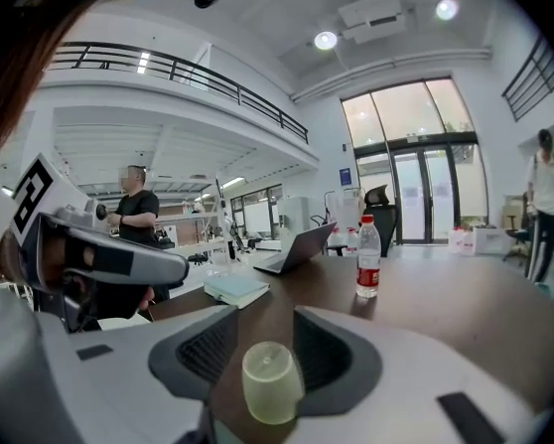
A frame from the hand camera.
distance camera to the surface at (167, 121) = 1.39 m
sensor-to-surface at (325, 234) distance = 0.66 m
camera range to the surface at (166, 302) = 0.40 m
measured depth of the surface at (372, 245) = 0.35 m
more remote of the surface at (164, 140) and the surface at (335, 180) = the surface at (335, 180)
